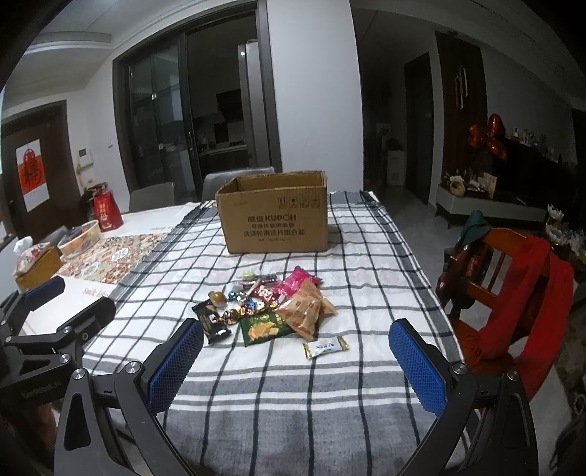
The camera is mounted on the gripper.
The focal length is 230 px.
Query: Starting from the centre of the picture, which direction leads toward the red gift bag at (106, 210), left or right?
Result: left
Query: Suppose a robot must pull the red gift bag at (106, 210), not push it, so it ends up further off-centre in the image. Which side of the red gift bag at (106, 210) should the gripper hold, left or right?
Result: left
